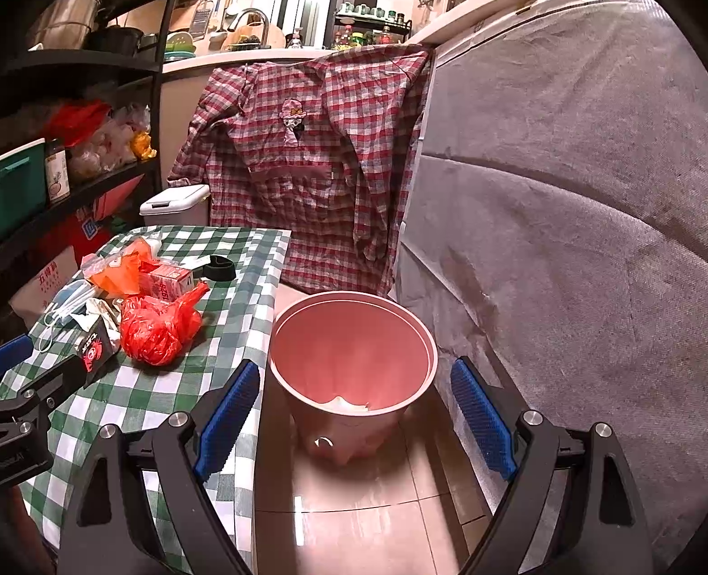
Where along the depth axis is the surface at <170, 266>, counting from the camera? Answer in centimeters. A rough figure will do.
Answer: 36 centimeters
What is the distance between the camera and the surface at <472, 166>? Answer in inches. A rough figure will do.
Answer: 13 inches
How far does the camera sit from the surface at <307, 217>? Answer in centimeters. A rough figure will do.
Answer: 83 centimeters
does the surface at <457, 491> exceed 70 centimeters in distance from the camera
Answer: no
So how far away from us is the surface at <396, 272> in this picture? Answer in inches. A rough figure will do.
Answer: 25 inches
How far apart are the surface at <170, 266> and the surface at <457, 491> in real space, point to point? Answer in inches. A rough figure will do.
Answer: 26 inches
